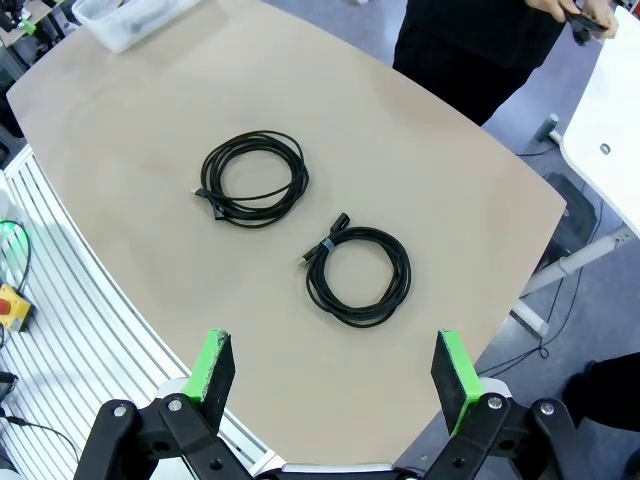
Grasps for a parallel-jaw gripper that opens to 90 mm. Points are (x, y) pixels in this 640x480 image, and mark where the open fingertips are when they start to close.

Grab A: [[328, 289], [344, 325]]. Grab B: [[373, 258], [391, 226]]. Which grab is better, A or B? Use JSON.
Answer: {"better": "B", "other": "too_narrow"}

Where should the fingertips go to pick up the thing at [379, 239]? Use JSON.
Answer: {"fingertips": [[360, 250], [374, 225]]}

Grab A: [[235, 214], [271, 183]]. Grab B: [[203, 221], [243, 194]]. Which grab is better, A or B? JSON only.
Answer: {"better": "B", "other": "slips"}

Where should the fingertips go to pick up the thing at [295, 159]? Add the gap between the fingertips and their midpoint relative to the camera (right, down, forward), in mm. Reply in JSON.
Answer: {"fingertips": [[250, 194], [251, 232]], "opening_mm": 60, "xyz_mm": [-101, -52, 514]}

